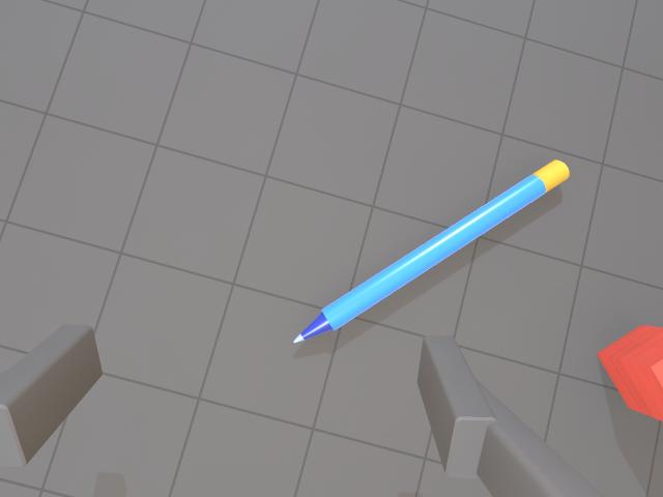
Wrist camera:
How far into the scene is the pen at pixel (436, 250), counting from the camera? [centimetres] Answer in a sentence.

In this image, the depth of the pen at pixel (436, 250) is roughly 16.2 centimetres.

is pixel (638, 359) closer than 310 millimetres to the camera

Yes.

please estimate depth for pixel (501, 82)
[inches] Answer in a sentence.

The z-distance from the camera to pixel (501, 82) is 7.1 inches.

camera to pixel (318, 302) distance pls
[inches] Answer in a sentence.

The distance between the lens and pixel (318, 302) is 6.6 inches.

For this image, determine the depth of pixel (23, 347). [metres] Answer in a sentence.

Pixel (23, 347) sits 0.159 metres from the camera.

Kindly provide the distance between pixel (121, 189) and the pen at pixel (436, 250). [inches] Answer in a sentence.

Going straight from pixel (121, 189) to the pen at pixel (436, 250) covers 5.5 inches.

